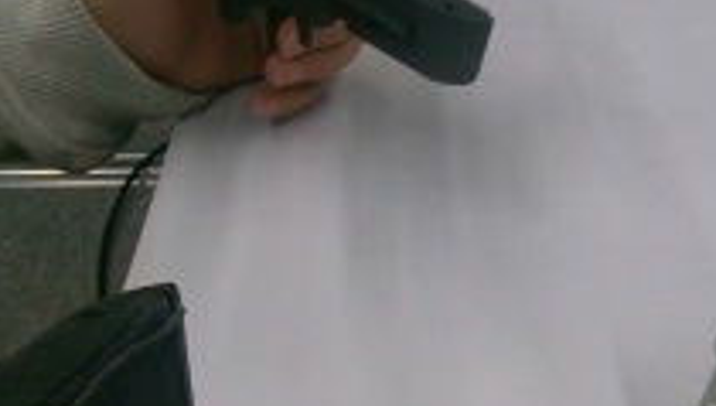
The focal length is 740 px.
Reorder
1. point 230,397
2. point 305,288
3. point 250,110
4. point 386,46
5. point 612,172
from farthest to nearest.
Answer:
point 250,110 > point 612,172 > point 305,288 > point 230,397 > point 386,46

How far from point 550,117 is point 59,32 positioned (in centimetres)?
19.6

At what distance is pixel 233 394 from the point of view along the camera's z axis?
231 mm

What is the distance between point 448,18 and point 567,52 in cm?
18.3

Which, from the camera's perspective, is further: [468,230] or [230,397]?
[468,230]

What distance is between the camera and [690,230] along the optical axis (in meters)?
0.267

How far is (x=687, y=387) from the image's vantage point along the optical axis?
8.61 inches

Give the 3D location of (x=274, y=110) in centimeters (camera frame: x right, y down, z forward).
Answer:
(-3.2, -3.7, 31.3)

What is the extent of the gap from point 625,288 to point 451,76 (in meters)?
0.105

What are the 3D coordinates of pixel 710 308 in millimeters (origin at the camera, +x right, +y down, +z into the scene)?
(122, 36, 240)

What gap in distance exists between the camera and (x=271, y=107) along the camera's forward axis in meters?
0.312

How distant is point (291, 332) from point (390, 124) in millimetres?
112

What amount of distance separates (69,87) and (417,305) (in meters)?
0.167

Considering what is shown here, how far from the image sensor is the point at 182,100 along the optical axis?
1.071 ft

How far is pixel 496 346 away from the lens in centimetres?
23.6

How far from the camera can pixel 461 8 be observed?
191mm

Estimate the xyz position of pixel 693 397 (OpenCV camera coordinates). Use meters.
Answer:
(0.105, 0.061, 0.216)

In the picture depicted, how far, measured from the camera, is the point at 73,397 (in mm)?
69

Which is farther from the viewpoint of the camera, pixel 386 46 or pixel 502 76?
pixel 502 76

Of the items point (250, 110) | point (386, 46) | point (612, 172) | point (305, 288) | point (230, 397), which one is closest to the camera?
point (386, 46)

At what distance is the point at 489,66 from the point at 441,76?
15.7 cm

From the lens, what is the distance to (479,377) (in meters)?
0.228
